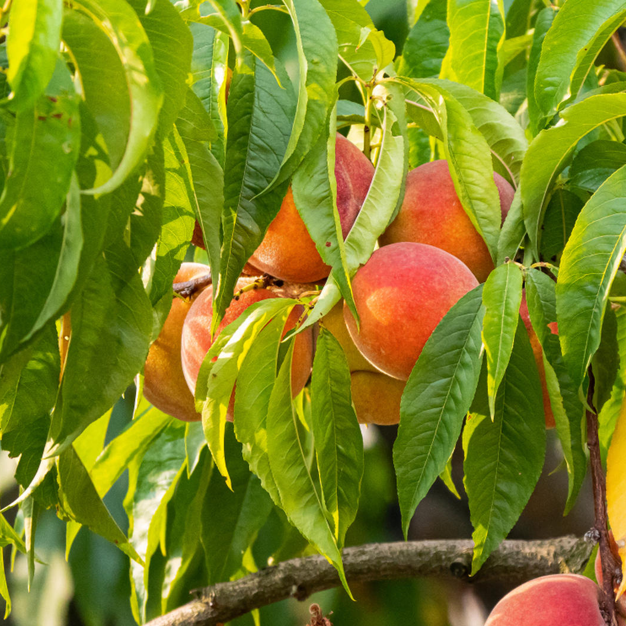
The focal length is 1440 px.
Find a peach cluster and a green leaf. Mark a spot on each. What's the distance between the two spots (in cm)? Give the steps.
Peach cluster: pixel (378, 290), depth ~ 67.2 cm
Green leaf: pixel (251, 168), depth ~ 65.0 cm
Difference across the image ~ 7.8 cm
Depth difference = 67.2 - 65.0 = 2.2 cm
Distance = sqrt(difference across the image**2 + depth difference**2) = sqrt(7.8**2 + 2.2**2) = 8.1 cm
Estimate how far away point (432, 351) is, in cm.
65.9
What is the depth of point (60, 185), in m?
0.51
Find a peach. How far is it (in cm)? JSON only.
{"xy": [169, 356], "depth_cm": 76.0}
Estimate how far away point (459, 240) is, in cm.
71.7
